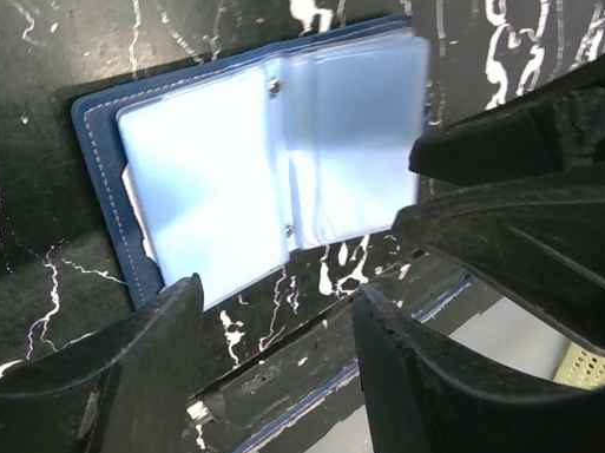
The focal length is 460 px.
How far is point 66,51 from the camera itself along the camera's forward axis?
0.139 meters

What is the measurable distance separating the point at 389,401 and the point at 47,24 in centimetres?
13.9

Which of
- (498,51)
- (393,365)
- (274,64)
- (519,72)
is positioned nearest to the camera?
(393,365)

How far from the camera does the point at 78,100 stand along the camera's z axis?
145mm

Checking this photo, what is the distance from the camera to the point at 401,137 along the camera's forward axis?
22.4 centimetres

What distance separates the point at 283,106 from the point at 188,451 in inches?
7.99

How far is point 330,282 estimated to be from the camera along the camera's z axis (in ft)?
0.908

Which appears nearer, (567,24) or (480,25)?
(480,25)

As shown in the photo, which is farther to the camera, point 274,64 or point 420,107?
point 420,107

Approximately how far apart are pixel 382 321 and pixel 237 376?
0.180 meters

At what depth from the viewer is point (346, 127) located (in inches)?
8.29

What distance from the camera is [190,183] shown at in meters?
0.174

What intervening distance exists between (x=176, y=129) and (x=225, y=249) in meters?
0.059

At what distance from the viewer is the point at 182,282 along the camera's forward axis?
0.135 meters

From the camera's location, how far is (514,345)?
57.3 centimetres

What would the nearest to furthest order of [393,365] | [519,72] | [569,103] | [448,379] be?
[448,379] < [393,365] < [569,103] < [519,72]

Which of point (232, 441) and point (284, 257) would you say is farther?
point (232, 441)

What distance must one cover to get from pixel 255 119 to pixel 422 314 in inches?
9.85

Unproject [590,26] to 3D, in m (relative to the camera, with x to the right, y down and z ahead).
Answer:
(0.210, -0.146, 0.345)

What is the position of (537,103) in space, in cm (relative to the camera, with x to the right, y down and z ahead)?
(8.3, -4.4, 16.6)

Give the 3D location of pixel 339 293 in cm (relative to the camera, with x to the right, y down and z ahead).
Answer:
(2.2, 4.1, 28.7)

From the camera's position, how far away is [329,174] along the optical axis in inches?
8.64

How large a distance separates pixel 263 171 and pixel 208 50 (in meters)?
0.054
